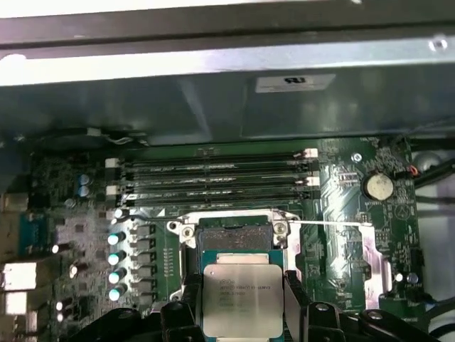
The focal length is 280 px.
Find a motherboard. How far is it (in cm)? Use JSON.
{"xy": [136, 219], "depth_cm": 22.2}
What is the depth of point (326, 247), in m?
0.22
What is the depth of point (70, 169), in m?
0.23
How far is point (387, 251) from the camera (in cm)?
21.7
